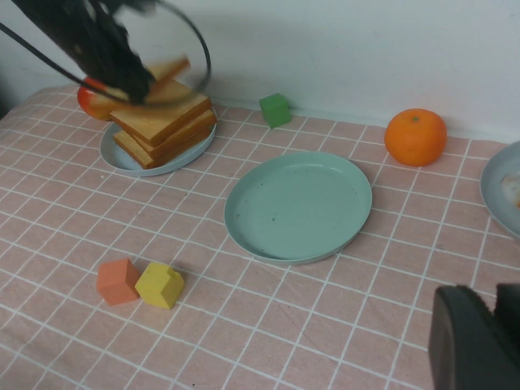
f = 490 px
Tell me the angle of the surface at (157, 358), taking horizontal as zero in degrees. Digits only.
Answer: 0
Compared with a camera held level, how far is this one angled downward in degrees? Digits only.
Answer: 43
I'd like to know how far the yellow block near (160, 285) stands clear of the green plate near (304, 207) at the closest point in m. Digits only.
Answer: 0.081
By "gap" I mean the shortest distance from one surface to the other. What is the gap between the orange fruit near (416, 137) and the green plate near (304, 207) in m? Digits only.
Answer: 0.044
